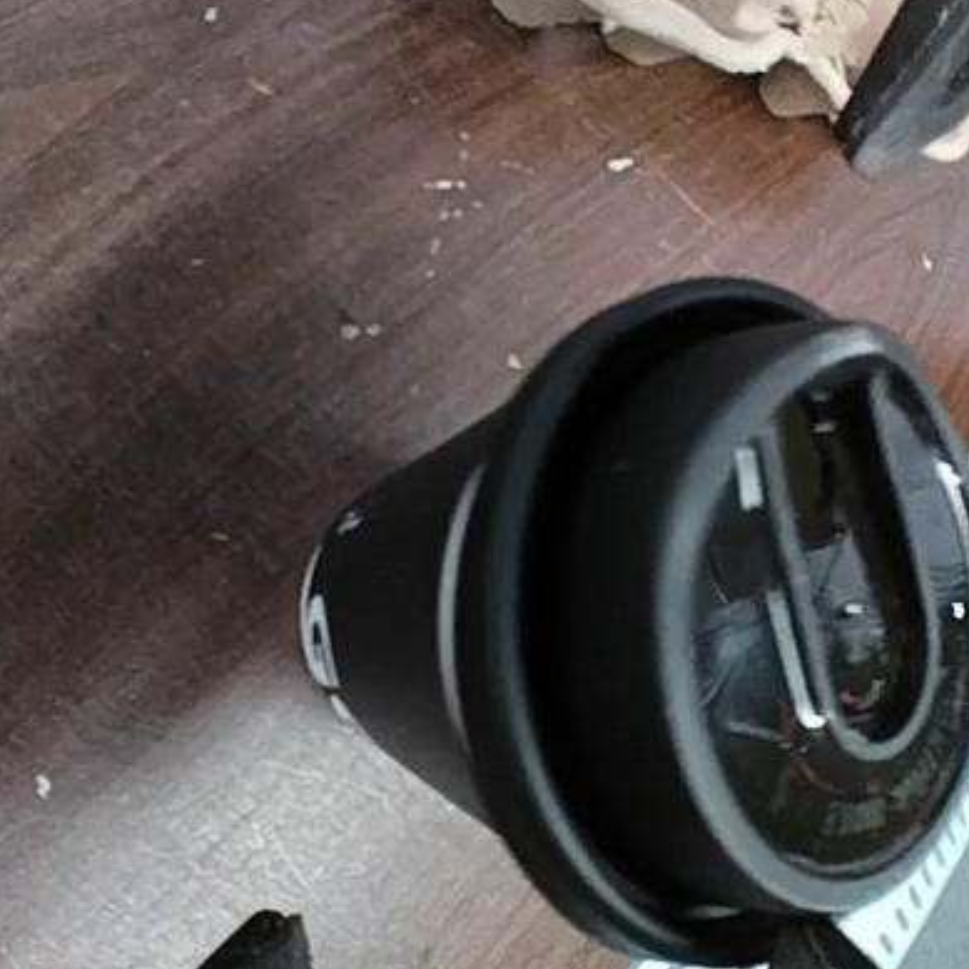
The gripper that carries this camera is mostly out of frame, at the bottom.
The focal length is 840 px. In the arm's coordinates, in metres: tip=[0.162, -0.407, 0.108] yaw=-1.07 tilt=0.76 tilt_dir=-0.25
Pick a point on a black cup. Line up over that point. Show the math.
Black cup: at (668, 616)
Spot straight below the gripper: (302, 801)
Offset right in the picture ≈ -0.003 m
Offset up in the picture ≈ 0.043 m
Picture right, in the arm's axes = (cos(yaw), sin(yaw)) = (cos(-1.07), sin(-1.07)) = (0.480, -0.877)
Picture up, in the arm's axes = (-sin(yaw), cos(yaw)) = (0.877, 0.480)
Move = offset right × picture right + offset up × picture up = -0.003 × (0.480, -0.877) + 0.043 × (0.877, 0.480) = (0.036, 0.023) m
Goal = tip + move = (0.162, -0.407) + (0.036, 0.023) = (0.198, -0.384) m
Length of the move = √(0.036² + 0.023²) = 0.043 m
Lined up before moving (within 0.02 m)? 0.043 ≥ 0.02, so no
